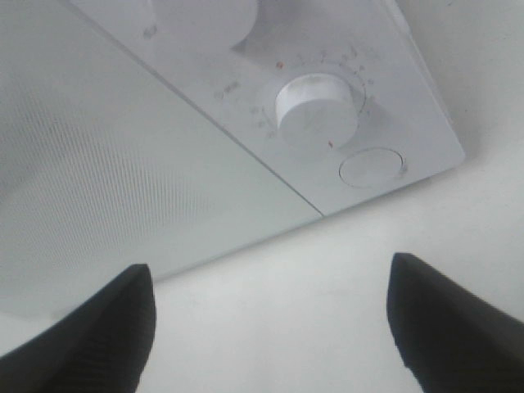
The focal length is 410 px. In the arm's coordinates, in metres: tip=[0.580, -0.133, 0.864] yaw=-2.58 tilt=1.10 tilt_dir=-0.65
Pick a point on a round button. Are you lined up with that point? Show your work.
Round button: pixel (370, 168)
Spot straight below the gripper: (403, 368)
Offset right in the picture ≈ 0.016 m, ignoring height (the point only appears left of the landing spot because of the viewpoint)
Offset up in the picture ≈ 0.094 m
Picture right, in the arm's axes = (cos(yaw), sin(yaw)) = (cos(-2.58), sin(-2.58)) = (-0.846, -0.533)
Picture up, in the arm's axes = (-sin(yaw), cos(yaw)) = (0.533, -0.846)
Move = offset right * picture right + offset up * picture up = 0.016 * (-0.846, -0.533) + 0.094 * (0.533, -0.846) = (0.037, -0.088) m
Target = tip + move = (0.580, -0.133) + (0.037, -0.088) = (0.617, -0.221) m
Distance to move = sqrt(0.037^2 + (-0.088)^2) = 0.095 m
Lined up (within 0.02 m)? 0.095 >= 0.02, so no
